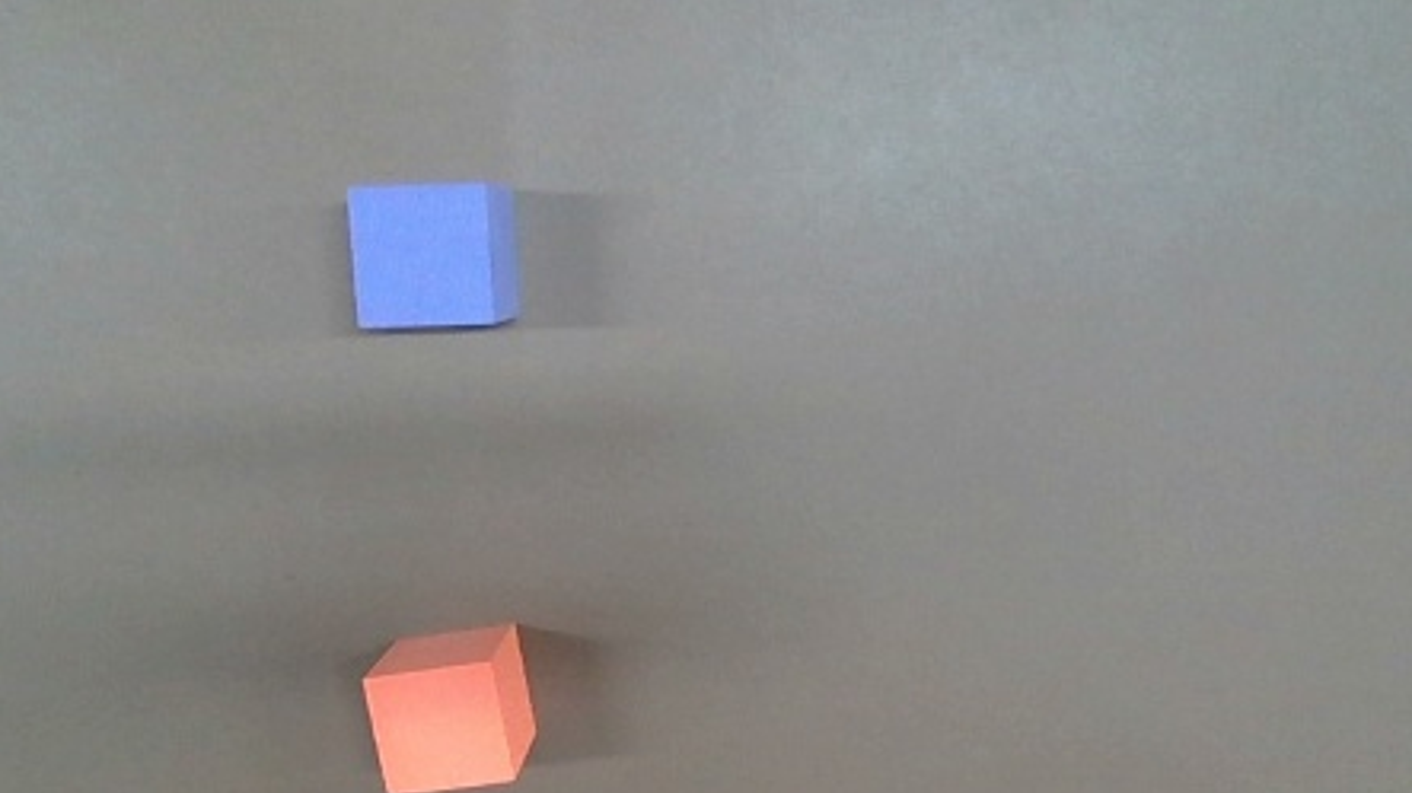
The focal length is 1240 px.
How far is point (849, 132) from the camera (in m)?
0.566
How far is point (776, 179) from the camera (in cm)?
57.2
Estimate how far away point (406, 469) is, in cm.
60.7
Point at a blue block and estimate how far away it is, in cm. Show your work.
Position in the image: (431, 246)
Endpoints: (354, 258), (513, 253)
Span in pixels = sqrt((513 - 354)^2 + (258 - 253)^2) = 159 px
Physical span: about 6.8 cm
Depth = focal length * physical span / span in pixels = 1240 * 6.8 / 159 = 53.0 cm
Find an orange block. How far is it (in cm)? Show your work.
Position in the image: (444, 692)
Endpoints: (371, 723), (529, 700)
Span in pixels = sqrt((529 - 371)^2 + (723 - 700)^2) = 160 px
Physical span: about 7.5 cm
Depth = focal length * physical span / span in pixels = 1240 * 7.5 / 160 = 58.1 cm
